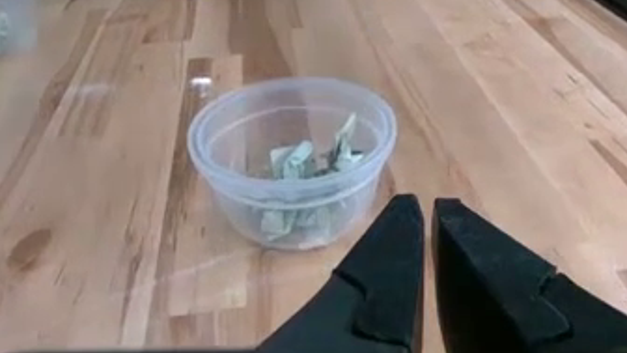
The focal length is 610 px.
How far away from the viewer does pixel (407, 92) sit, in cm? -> approx. 44.3 cm
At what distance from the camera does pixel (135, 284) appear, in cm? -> approx. 30.4 cm
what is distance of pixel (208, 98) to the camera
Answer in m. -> approx. 0.451 m
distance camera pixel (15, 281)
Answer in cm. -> approx. 31.0 cm
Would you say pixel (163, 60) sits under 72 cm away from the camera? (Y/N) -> Y
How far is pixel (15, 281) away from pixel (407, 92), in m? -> approx. 0.274 m
